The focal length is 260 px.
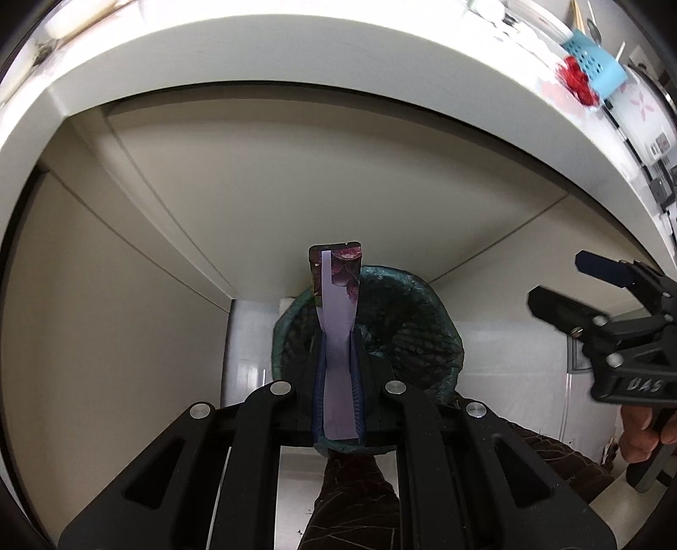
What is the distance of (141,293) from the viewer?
270mm

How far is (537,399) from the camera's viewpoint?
81.0 centimetres

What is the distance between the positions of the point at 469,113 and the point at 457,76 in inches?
0.91

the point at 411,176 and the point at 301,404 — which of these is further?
the point at 411,176

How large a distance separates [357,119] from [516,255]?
11.28 inches

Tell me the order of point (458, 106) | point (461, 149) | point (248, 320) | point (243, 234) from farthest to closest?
point (248, 320) > point (243, 234) > point (461, 149) > point (458, 106)

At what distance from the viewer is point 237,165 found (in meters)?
0.182

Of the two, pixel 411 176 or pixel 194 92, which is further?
pixel 411 176

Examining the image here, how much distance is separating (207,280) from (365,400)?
1.804 ft

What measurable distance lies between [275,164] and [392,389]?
174mm

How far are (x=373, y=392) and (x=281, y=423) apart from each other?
0.102 ft

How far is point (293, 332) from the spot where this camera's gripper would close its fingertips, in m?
0.273

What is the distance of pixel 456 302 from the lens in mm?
577

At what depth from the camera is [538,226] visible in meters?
0.215

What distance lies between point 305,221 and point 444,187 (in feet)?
0.479

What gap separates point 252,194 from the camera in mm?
224

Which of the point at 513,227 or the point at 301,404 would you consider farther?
the point at 513,227

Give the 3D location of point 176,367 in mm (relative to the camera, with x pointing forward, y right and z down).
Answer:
(383, -287, 162)

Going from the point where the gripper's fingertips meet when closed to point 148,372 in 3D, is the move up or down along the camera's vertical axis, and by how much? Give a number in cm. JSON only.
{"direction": "down", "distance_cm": 10.1}

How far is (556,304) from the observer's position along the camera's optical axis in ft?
0.352

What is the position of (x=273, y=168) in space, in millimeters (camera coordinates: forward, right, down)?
(186, -49, -85)

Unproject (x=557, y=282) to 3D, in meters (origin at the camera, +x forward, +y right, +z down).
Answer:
(0.367, 0.424, 0.010)

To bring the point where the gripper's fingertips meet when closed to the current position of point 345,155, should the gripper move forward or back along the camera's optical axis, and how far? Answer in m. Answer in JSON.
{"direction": "forward", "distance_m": 0.039}

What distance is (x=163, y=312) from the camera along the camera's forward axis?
13.32 inches

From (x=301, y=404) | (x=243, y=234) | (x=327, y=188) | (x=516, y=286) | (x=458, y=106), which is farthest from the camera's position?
(x=516, y=286)

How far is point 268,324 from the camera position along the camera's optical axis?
2.523ft

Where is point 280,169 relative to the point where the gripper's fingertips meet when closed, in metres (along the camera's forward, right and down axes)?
(0.057, -0.044, -0.119)
